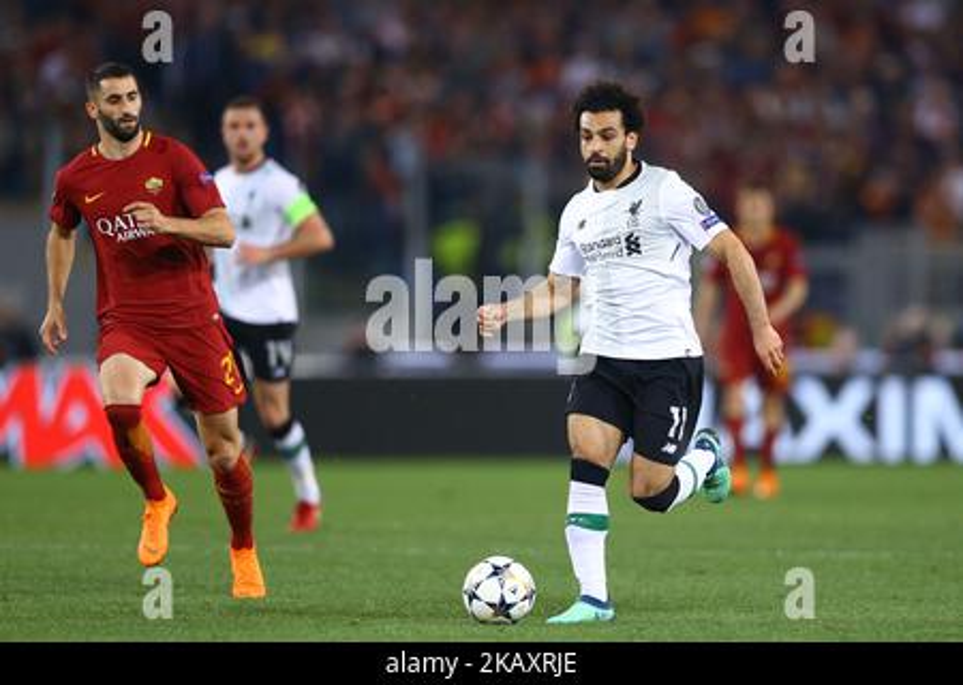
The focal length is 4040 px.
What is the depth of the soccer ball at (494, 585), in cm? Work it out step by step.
Opposite edges: (461, 589), (536, 589)
Real size: about 32.1 cm
Apparent size = 536 - 461 = 75 px
Depth = focal length * real size / apparent size = 4040 * 32.1 / 75 = 1729.1 cm
